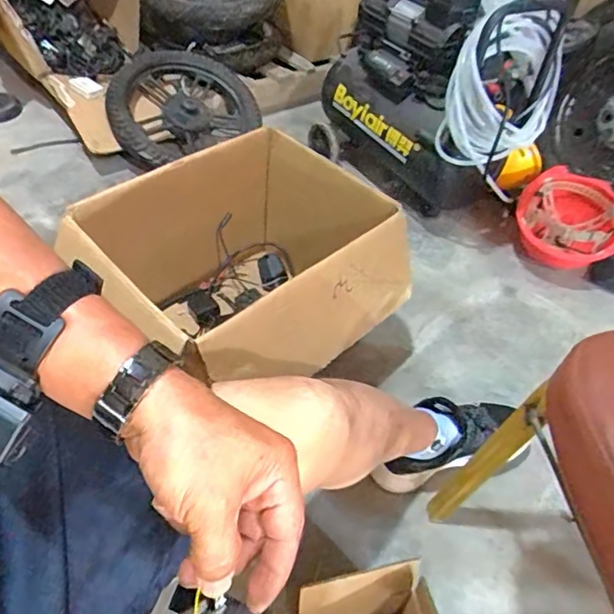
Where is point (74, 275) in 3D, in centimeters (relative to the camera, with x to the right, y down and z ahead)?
(-13.1, -1.8, 29.4)

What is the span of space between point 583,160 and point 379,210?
880 mm

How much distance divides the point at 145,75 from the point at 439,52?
713mm

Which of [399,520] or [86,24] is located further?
[86,24]

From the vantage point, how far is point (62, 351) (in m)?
0.276

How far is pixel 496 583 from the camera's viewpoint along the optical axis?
29.48 inches

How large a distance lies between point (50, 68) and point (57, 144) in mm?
187

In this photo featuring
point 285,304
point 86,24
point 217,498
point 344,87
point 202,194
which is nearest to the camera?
point 217,498

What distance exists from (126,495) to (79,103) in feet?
3.786

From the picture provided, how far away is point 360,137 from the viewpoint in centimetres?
127.4

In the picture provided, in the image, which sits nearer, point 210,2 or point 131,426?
point 131,426

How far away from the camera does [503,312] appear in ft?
3.613

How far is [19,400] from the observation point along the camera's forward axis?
28.3cm

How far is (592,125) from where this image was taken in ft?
4.418

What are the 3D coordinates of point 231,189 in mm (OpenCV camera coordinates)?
(-155, -242, 1075)

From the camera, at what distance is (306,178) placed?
36.35 inches

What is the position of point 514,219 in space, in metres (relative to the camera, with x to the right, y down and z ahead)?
(0.471, -0.199, 1.211)

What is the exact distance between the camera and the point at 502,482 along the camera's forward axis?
862mm

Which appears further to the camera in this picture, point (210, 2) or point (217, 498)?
point (210, 2)

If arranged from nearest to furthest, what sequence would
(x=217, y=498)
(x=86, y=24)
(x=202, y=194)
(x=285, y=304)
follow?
(x=217, y=498) → (x=285, y=304) → (x=202, y=194) → (x=86, y=24)

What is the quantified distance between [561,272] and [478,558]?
2.200 ft

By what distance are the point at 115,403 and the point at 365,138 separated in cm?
111.3

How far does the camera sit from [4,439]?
276 mm
